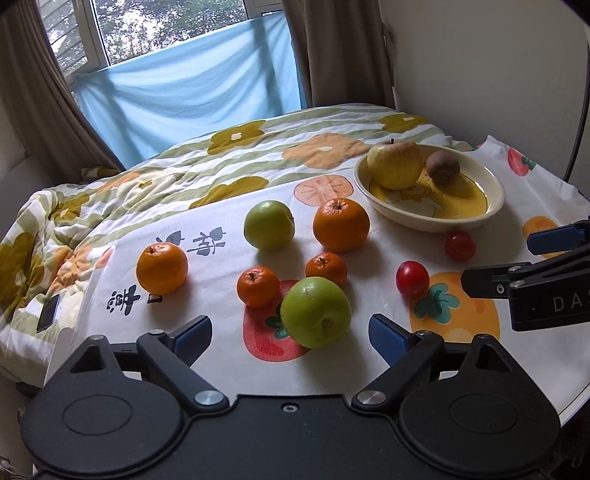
[request] Measured from the camera, is the spot at (x=115, y=271) farther than the bowl at pixel (x=490, y=175)? Yes or no?
[reply] yes
[request] Measured from the camera, is the spot at (x=124, y=329) farther than the spot at (x=269, y=40)? Yes or no?
[reply] no
[request] Measured from the camera, is the spot at (x=387, y=229) farther than the spot at (x=454, y=463)? Yes or no?
[reply] yes
[request] Measured from the camera, is the spot at (x=66, y=320) farther than the spot at (x=401, y=205)? Yes or no?
[reply] yes
